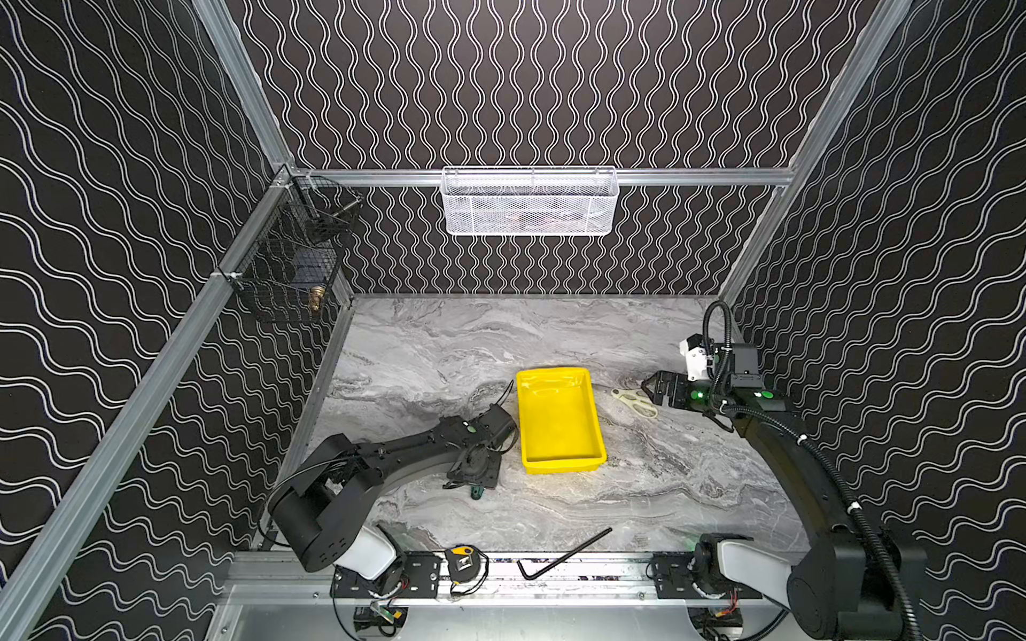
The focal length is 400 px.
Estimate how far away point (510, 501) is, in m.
0.849
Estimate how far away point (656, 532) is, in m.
0.814
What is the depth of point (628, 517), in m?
0.834
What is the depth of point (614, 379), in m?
1.048
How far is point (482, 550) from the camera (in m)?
0.793
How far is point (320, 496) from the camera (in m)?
0.470
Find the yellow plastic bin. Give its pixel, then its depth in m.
(560, 427), 0.940 m
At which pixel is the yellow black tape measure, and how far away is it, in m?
(463, 560), 0.750 m
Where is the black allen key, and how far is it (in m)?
(573, 551), 0.782 m
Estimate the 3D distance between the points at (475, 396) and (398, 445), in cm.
48.4
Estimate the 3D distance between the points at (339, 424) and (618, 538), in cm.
69.2
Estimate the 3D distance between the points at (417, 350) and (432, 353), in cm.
4.8
